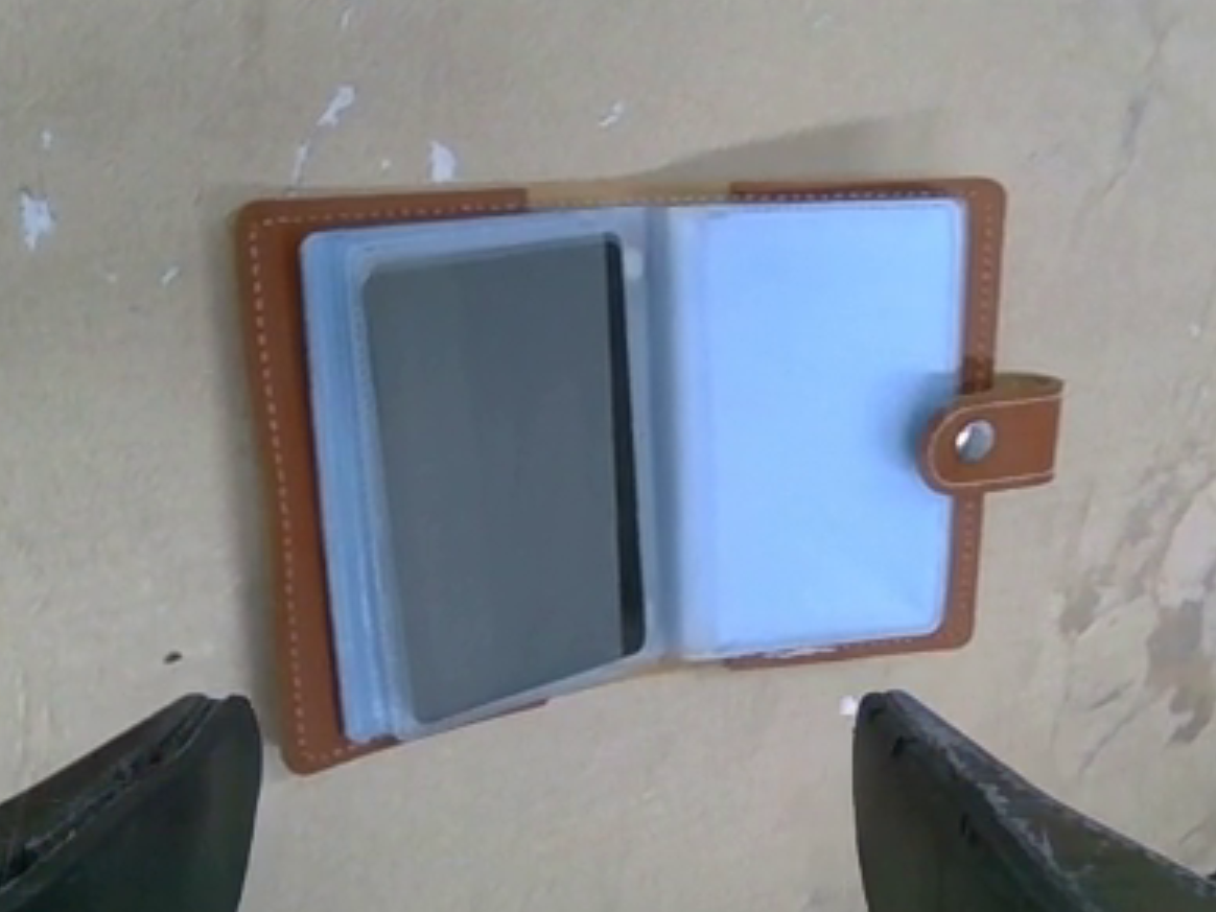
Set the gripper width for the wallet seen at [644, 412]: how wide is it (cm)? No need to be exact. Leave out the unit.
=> 10
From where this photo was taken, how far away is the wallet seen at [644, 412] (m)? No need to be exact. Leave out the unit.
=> 0.27
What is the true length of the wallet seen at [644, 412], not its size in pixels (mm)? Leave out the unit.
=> 160
